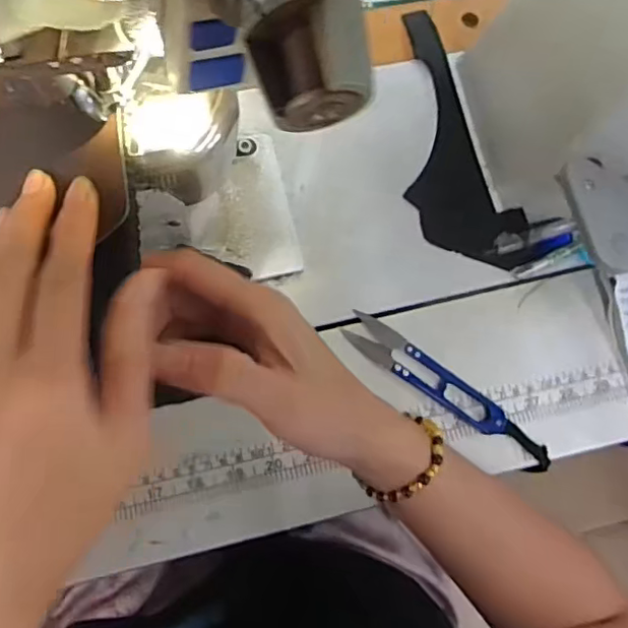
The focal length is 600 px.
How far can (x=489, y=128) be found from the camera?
17.98 inches

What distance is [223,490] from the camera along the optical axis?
1.245ft

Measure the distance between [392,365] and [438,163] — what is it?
6.10 inches

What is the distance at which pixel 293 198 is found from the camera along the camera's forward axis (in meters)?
0.427

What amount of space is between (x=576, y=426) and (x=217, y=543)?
0.248 meters

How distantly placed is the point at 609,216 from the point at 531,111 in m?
0.118

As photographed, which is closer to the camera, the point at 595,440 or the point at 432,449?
the point at 432,449

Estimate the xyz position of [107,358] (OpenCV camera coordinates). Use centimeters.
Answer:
(-6.7, 1.4, 19.0)

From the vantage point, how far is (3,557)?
17.3cm

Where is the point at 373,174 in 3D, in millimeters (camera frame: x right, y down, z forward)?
(42, -102, 443)

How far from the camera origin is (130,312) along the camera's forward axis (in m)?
0.192

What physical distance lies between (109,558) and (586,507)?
1562 mm

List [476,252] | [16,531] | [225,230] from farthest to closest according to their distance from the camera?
1. [476,252]
2. [225,230]
3. [16,531]

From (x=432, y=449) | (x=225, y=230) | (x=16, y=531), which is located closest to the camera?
(x=16, y=531)

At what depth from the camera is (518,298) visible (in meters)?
0.454

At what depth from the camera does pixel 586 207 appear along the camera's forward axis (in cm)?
35.8

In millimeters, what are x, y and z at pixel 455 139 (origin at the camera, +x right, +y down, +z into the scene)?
(104, -130, 458)

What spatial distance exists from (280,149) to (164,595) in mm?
384

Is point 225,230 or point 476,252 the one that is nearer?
point 225,230

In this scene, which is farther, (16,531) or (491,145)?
(491,145)

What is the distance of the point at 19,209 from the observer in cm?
20.5

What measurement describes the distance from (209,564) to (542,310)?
0.349m

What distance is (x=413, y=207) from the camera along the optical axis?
0.445 metres
